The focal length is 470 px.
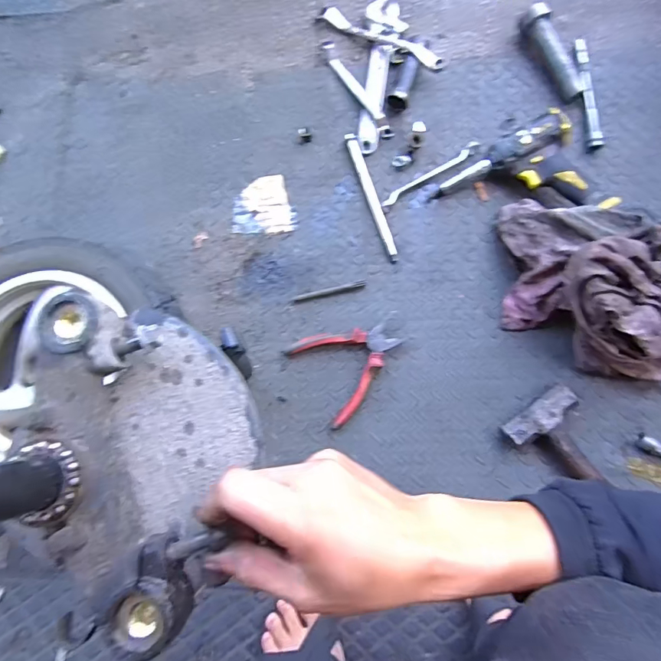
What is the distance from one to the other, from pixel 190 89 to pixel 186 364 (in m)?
0.646

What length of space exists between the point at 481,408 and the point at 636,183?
437 mm

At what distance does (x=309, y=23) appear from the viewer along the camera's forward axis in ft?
2.589

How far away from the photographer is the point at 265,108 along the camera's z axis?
78.0 centimetres

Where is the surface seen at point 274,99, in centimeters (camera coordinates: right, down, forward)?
(-9.6, -40.0, 78.2)

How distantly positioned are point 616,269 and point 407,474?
39.0cm

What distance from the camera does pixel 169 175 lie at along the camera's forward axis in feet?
2.535

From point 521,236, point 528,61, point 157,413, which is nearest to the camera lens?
point 157,413

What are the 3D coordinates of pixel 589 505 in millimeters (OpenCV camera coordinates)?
(164, 110, 301)

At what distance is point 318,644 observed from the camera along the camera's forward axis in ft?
1.909

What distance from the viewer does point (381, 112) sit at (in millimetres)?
754

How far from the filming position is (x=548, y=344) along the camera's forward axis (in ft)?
2.254

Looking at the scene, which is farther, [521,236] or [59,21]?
[59,21]

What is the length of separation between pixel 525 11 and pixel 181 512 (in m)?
0.862

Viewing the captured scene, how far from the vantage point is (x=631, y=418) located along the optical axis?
663 millimetres

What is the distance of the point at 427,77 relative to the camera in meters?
0.759

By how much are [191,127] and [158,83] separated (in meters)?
0.108

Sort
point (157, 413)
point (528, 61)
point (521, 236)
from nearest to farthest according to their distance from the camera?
point (157, 413), point (521, 236), point (528, 61)

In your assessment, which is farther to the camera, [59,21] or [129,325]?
[59,21]

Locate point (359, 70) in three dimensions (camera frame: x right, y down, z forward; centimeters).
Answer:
(5.1, -45.9, 79.3)

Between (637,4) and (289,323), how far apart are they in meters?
0.793

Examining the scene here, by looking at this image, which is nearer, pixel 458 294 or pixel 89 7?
pixel 458 294

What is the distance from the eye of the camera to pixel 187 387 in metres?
0.336
